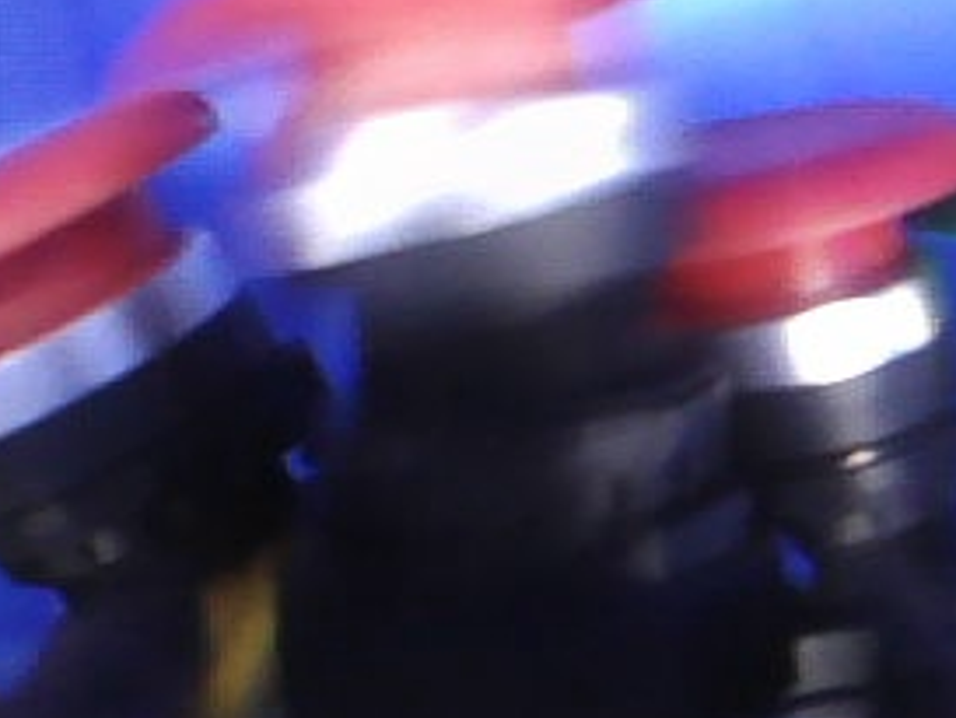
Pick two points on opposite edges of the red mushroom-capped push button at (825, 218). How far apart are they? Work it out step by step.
True span ≈ 1.4 cm
Edges: (807, 106), (839, 300)
Span in the image = √((839 − 807)² + (300 − 106)²) = 197 px
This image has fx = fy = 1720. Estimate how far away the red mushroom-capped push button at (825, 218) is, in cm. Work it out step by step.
Distance = focal length × true span / span in the image = 1720 × 1.4 / 197 = 12.2 cm
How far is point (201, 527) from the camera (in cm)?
12.1
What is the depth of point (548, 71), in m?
0.093
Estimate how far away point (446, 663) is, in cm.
9.8
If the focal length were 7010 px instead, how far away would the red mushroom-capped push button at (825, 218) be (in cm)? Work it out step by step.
Distance = focal length × true span / span in the image = 7010 × 1.4 / 197 = 49.8 cm
